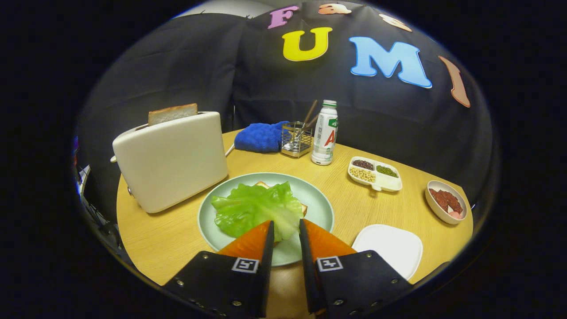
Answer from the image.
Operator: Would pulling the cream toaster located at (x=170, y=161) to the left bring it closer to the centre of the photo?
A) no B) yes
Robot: A) no
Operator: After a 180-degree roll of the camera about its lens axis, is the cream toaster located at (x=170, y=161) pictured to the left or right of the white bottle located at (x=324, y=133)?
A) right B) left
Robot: A) right
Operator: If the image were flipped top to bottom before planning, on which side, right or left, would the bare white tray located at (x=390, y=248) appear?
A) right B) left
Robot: A) right
